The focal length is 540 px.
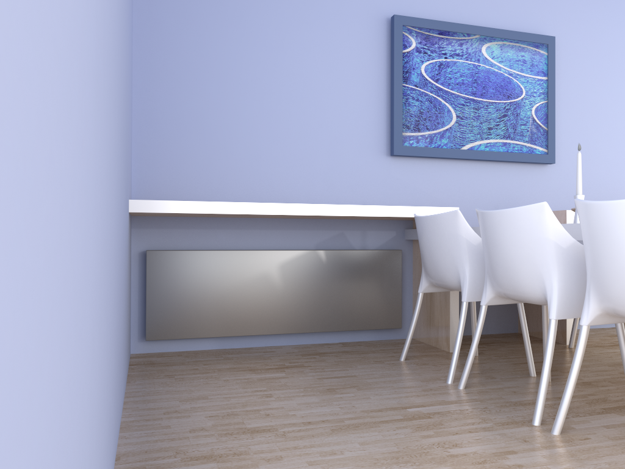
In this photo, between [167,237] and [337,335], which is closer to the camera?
[167,237]

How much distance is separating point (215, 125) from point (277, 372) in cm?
149

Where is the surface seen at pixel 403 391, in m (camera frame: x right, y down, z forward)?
(0.39, 0.67, 2.33)

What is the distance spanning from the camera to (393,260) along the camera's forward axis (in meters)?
3.45

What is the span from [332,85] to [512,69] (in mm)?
1302

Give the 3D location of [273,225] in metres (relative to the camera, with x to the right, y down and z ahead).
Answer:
(-0.24, -0.05, 3.30)

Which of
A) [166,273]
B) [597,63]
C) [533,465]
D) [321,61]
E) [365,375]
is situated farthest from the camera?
[597,63]

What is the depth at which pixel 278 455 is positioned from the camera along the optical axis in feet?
5.34

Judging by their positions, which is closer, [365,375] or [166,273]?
[365,375]

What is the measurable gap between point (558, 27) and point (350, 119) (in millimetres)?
1792

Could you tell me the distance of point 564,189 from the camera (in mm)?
3936

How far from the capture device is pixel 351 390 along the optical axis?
2335mm

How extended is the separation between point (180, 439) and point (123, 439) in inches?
7.3

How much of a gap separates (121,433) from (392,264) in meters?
2.05

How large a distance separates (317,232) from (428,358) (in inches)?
39.5

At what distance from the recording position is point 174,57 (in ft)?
10.3

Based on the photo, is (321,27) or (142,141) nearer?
(142,141)

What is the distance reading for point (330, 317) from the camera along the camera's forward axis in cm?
332

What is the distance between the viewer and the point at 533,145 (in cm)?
378

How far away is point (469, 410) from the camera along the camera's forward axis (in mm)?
2066

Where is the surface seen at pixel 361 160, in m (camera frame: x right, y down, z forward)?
(0.32, -0.48, 3.47)

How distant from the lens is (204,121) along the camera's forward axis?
3.19 m

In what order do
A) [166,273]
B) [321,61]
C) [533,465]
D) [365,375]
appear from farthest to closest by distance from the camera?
[321,61]
[166,273]
[365,375]
[533,465]
